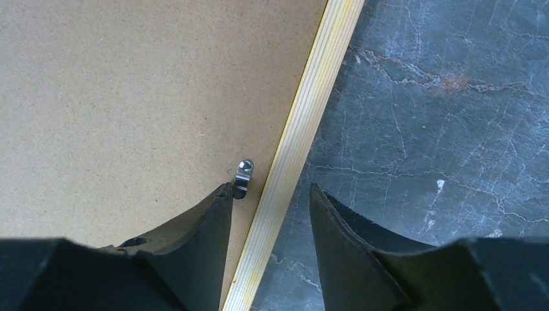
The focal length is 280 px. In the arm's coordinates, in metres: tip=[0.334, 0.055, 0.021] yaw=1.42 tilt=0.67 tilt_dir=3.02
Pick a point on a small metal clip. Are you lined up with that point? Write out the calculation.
Small metal clip: pixel (245, 170)
Spot straight below the gripper: (270, 188)
Gap right in the picture: about -0.014 m
Gap up in the picture: about 0.008 m
Picture right, in the arm's axes = (cos(yaw), sin(yaw)) = (cos(1.42), sin(1.42)) = (0.150, 0.989)
Picture up, in the arm's axes = (-sin(yaw), cos(yaw)) = (-0.989, 0.150)
Move = gap right * picture right + gap up * picture up = -0.014 * (0.150, 0.989) + 0.008 * (-0.989, 0.150) = (-0.010, -0.013) m
Goal = tip + move = (0.334, 0.055) + (-0.010, -0.013) = (0.324, 0.042) m
Length of the move = sqrt((-0.010)^2 + (-0.013)^2) = 0.016 m
Lined up (within 0.02 m)? 0.016 < 0.02, so yes
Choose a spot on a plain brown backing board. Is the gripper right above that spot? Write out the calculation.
Plain brown backing board: pixel (149, 84)
Spot straight below the gripper: (270, 188)
Gap right in the picture: about -0.062 m
Gap up in the picture: about 0.054 m
Picture right, in the arm's axes = (cos(yaw), sin(yaw)) = (cos(1.42), sin(1.42)) = (0.150, 0.989)
Picture up, in the arm's axes = (-sin(yaw), cos(yaw)) = (-0.989, 0.150)
Move = gap right * picture right + gap up * picture up = -0.062 * (0.150, 0.989) + 0.054 * (-0.989, 0.150) = (-0.063, -0.053) m
Goal = tip + move = (0.334, 0.055) + (-0.063, -0.053) = (0.271, 0.002) m
Length of the move = sqrt((-0.063)^2 + (-0.053)^2) = 0.082 m
Lined up (within 0.02 m)? 0.082 >= 0.02, so no
